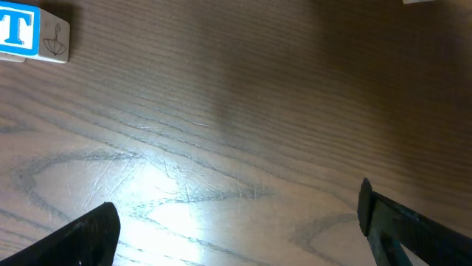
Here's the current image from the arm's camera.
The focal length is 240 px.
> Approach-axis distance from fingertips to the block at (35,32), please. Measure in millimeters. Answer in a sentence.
Measured along the approach axis, the fingertips are short of the block at (35,32) by 87 mm.
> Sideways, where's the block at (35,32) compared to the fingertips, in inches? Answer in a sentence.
Lining my fingers up with the block at (35,32) takes a sideways move of 4.9 in left.
